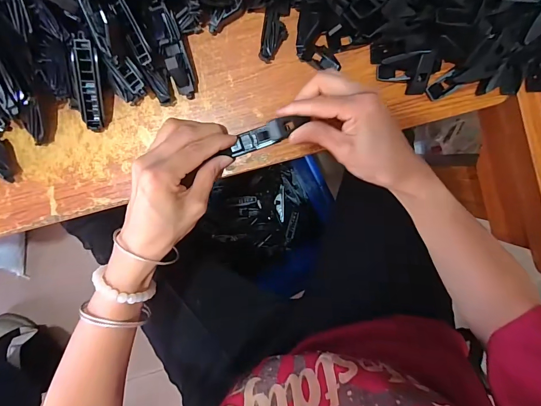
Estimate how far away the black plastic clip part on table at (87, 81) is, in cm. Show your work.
Opposite edges: (80, 30), (95, 131)
True size ≈ 8.8 cm
Apparent size = √((95 - 80)² + (131 - 30)²) = 102 px
Focal length ≈ 330 px
Distance from the camera = focal length · true size / apparent size = 330 · 8.8 / 102 = 28.5 cm
